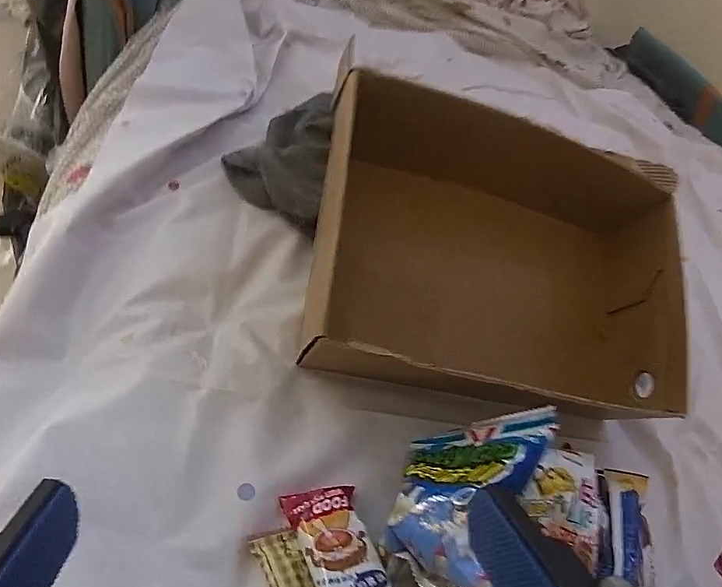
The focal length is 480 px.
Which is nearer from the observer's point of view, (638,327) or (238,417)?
(238,417)

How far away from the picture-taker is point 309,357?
286mm

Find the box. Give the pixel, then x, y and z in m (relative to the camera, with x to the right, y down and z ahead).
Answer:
(331, 226), at (-0.015, -0.037, 0.264)

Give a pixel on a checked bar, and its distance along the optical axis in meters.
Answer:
(285, 576), 0.216 meters

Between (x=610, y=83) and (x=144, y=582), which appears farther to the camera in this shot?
(x=610, y=83)

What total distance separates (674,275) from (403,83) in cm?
25.4

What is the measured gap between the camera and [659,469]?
34.8 centimetres

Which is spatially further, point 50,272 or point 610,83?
point 610,83

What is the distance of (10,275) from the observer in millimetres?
811

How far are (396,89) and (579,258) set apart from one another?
0.232 metres

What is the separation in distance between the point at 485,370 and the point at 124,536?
273mm

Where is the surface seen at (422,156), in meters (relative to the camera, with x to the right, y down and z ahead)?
(0.051, -0.109, 0.369)

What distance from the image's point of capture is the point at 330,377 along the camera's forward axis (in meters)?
0.315

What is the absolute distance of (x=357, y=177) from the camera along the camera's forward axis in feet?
1.248

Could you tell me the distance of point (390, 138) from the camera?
354 millimetres

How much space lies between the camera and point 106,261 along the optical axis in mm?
323

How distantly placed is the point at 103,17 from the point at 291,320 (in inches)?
16.89

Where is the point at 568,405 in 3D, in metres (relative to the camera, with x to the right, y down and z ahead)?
(0.137, 0.068, 0.285)

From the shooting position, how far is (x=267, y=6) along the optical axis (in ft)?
1.881
